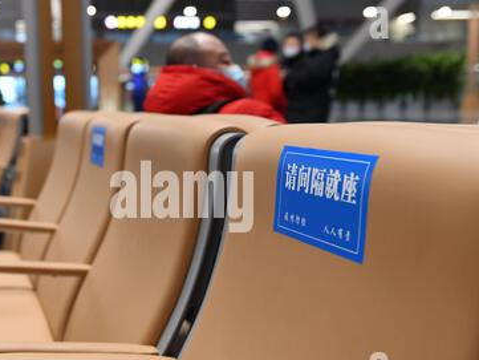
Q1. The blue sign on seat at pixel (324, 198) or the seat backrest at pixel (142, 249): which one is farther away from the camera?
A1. The seat backrest.

